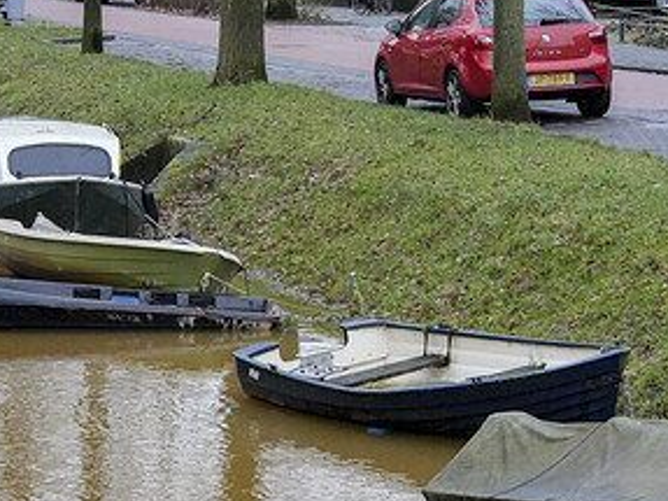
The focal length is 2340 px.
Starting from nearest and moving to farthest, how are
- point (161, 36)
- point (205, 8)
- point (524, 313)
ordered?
point (524, 313) < point (161, 36) < point (205, 8)

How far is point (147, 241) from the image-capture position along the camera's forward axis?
2071cm

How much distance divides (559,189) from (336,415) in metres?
3.69

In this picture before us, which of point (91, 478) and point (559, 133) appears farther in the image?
point (559, 133)

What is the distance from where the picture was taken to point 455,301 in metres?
18.3

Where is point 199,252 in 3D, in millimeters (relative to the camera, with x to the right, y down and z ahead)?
(-1158, 20, 20096)

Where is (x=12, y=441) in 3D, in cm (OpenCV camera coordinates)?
(-218, 129, 1583)

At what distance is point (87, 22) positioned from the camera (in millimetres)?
32371

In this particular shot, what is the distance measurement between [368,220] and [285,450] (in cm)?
532

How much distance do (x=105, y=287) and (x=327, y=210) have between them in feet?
8.22

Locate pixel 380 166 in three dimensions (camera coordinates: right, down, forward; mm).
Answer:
(425, -766, 21464)

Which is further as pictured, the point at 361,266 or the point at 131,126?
the point at 131,126

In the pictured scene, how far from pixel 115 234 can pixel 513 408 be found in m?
7.58

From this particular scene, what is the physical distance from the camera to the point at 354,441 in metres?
15.8

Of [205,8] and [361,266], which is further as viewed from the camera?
[205,8]

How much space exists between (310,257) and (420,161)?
131cm

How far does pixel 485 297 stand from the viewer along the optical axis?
59.2 feet

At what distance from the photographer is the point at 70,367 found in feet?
60.3

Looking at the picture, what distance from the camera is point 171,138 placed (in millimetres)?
25018

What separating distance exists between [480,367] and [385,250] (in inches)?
171

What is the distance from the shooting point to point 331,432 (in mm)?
15978

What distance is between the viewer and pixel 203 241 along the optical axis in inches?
885

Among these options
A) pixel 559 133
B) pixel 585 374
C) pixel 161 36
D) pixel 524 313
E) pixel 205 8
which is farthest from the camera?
pixel 205 8
